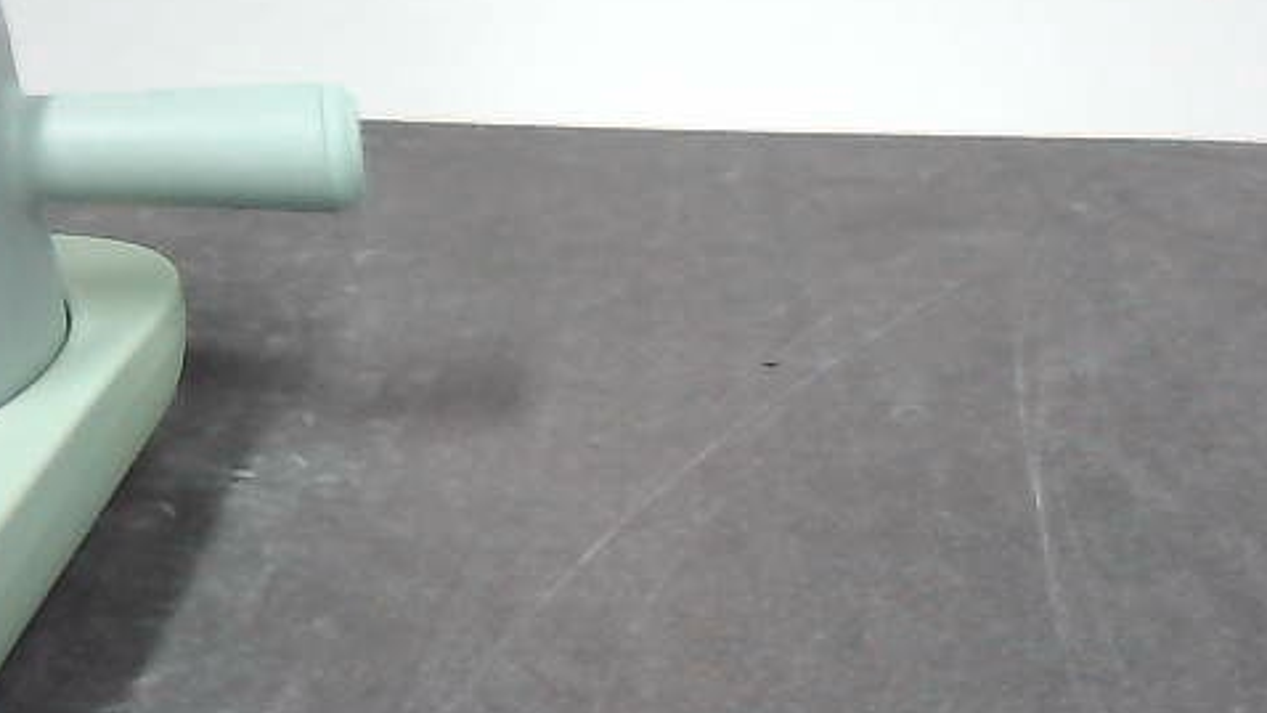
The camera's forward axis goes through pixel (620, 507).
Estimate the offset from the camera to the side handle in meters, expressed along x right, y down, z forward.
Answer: [-0.107, -0.090, 0.297]
